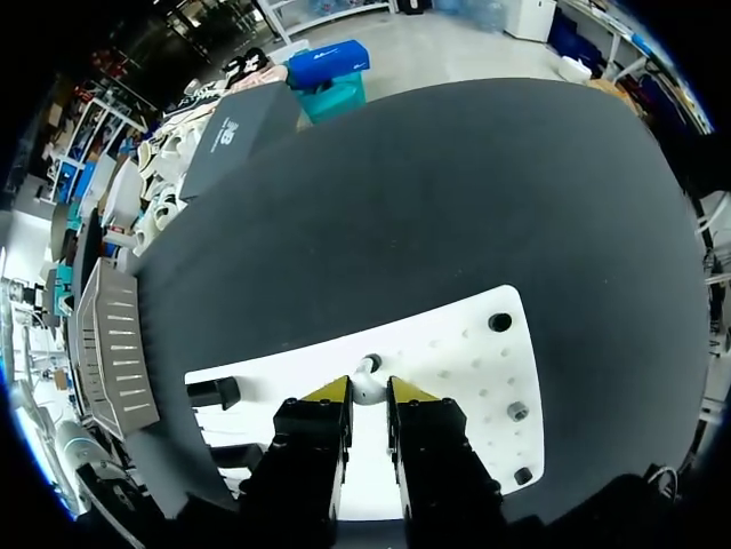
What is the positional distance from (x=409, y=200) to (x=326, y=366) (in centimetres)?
12.4

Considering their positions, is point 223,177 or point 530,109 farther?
point 223,177

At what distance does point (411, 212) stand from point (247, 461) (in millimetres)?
223

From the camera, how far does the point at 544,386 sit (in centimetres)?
12.3

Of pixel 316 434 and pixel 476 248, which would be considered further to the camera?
pixel 476 248

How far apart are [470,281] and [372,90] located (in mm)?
1466

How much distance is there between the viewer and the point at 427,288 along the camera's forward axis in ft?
0.487

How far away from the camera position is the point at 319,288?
164mm

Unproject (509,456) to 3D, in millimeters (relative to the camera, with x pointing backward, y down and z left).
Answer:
(-115, 117, -96)

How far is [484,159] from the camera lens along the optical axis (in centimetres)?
14.8

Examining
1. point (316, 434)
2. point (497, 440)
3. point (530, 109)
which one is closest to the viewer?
point (316, 434)

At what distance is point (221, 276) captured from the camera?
187mm

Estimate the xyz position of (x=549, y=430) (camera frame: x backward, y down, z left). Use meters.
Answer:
(-0.116, 0.105, -0.132)

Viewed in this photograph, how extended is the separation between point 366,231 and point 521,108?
0.194 metres

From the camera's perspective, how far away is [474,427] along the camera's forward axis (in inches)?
4.90

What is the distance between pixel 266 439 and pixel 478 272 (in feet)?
0.661

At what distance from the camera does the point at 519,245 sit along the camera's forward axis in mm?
138

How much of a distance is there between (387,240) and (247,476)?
24.7 cm

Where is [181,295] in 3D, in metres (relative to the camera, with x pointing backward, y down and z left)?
(-0.200, 0.009, 0.203)

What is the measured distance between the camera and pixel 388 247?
0.513 feet

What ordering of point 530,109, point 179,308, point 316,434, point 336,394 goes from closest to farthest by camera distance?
1. point 316,434
2. point 336,394
3. point 530,109
4. point 179,308

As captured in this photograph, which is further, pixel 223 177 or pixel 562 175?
pixel 223 177

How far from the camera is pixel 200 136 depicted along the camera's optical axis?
1.386ft
